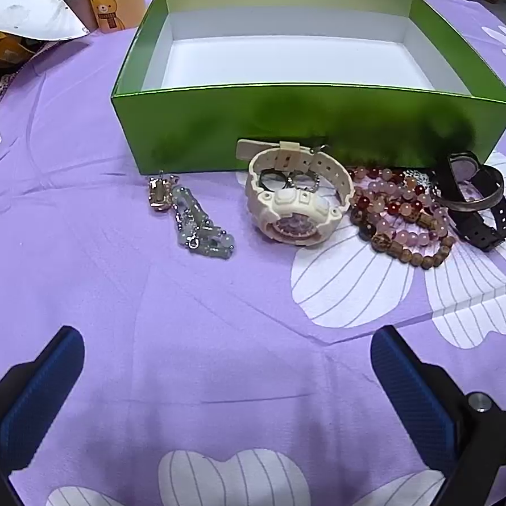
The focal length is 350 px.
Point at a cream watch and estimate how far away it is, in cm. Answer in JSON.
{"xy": [294, 215], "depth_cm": 18.3}
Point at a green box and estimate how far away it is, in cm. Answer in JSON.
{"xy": [221, 58], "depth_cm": 32.3}
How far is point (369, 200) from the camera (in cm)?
20.6
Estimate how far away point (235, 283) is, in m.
0.202
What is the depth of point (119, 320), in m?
0.193
